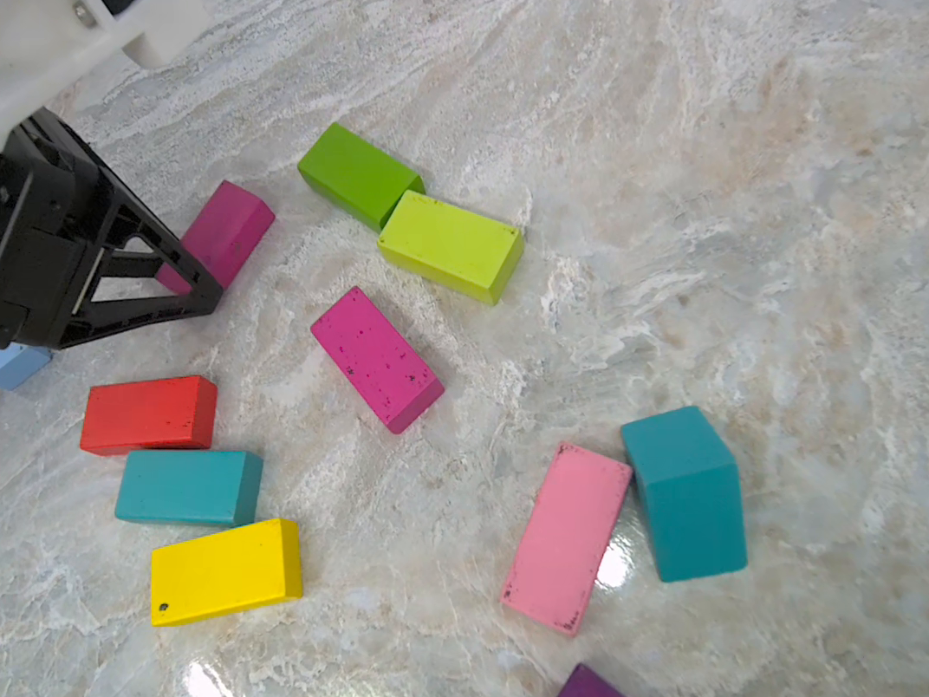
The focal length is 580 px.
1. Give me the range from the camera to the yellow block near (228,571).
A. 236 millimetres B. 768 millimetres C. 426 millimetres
A
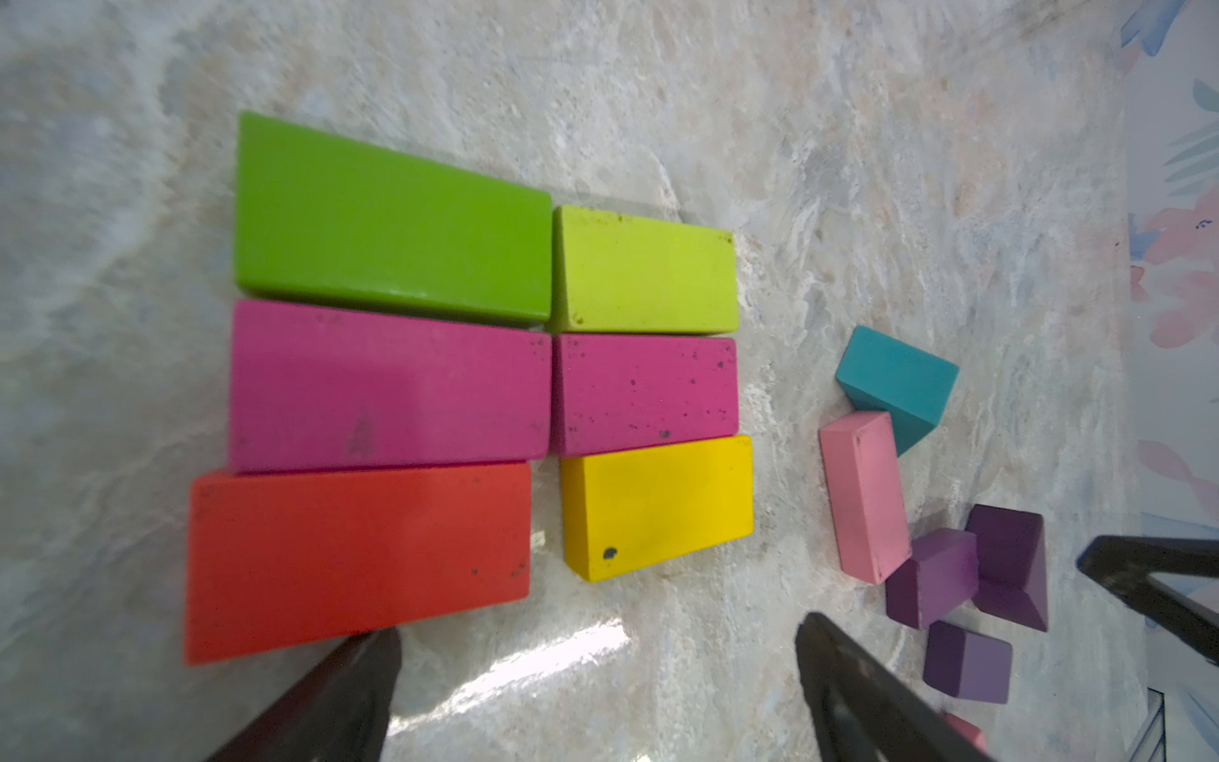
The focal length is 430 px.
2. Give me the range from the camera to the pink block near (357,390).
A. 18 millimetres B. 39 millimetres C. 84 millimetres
C
